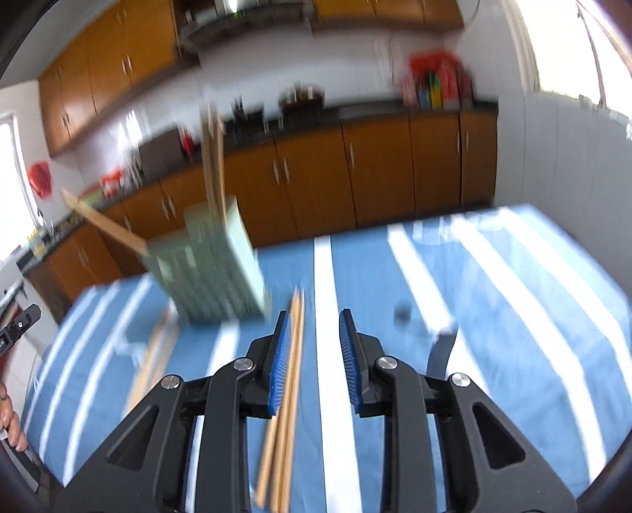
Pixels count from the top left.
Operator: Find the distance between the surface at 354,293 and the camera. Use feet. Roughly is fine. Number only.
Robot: 1
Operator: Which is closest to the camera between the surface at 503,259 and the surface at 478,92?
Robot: surface at 503,259
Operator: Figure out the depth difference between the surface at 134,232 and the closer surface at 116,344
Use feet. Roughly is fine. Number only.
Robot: 4
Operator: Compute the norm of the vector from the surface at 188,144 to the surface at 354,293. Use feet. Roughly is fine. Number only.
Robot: 6
